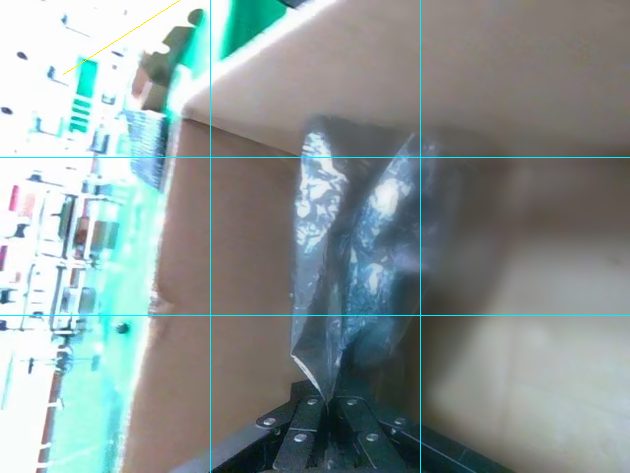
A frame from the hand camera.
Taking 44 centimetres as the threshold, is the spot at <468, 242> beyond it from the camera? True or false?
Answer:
False.
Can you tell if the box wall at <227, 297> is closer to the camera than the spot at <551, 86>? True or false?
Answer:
False.
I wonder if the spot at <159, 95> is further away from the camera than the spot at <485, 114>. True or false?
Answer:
True.
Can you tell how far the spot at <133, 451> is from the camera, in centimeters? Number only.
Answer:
21
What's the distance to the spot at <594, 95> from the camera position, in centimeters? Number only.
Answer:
13
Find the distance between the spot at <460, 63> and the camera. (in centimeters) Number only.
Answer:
12
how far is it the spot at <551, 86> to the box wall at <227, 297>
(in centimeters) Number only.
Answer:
19
